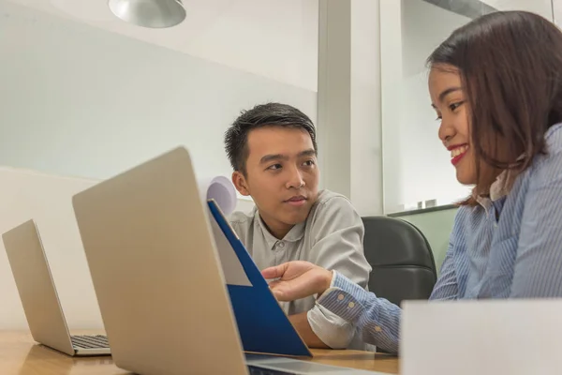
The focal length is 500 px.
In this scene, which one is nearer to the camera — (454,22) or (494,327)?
(494,327)

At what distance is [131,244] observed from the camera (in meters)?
0.47

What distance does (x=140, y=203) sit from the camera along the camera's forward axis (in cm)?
44

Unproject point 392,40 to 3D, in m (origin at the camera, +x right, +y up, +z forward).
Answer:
(0.48, 0.63, 2.14)

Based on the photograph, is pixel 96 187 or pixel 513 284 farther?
pixel 513 284

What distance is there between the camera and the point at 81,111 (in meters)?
1.65

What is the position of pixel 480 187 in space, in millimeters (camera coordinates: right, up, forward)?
(328, 1, 822)

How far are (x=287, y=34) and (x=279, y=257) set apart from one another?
135cm

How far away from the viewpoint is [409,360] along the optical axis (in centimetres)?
25

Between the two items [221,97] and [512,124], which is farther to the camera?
[221,97]

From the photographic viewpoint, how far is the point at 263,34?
2.24 m

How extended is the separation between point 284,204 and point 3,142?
883mm

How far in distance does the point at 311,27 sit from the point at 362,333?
68.5 inches

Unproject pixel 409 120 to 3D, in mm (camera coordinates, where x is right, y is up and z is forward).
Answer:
(524, 273, 2039)

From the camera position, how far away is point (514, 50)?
76 cm

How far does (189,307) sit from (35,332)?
26.7 inches

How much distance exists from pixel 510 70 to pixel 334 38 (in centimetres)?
146

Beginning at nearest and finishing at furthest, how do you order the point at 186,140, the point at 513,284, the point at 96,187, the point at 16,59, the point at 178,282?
the point at 178,282, the point at 96,187, the point at 513,284, the point at 16,59, the point at 186,140

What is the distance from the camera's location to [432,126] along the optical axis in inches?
76.5

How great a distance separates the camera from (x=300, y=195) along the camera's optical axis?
1.26 meters

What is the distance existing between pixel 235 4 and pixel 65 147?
1.01 meters

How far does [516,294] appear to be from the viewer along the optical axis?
64 cm

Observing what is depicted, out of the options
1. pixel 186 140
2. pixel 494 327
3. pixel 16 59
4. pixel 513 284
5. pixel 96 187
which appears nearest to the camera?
pixel 494 327
